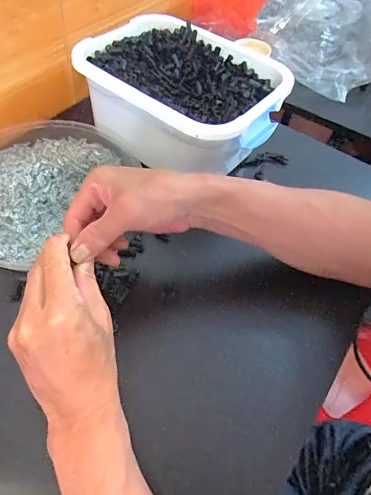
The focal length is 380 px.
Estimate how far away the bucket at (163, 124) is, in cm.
51.1
